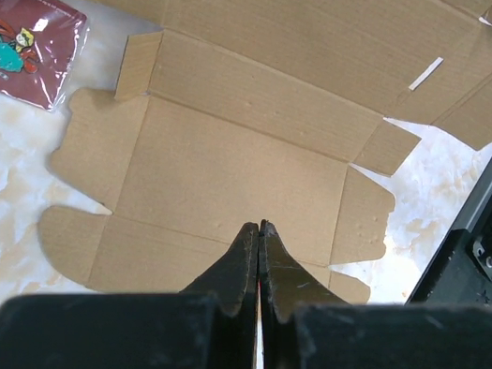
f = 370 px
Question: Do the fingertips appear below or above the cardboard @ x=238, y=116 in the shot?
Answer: below

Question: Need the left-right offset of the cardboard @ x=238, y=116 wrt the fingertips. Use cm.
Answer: 1.6 cm to the left

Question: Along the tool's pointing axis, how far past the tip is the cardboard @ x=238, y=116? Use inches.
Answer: 5.3 in

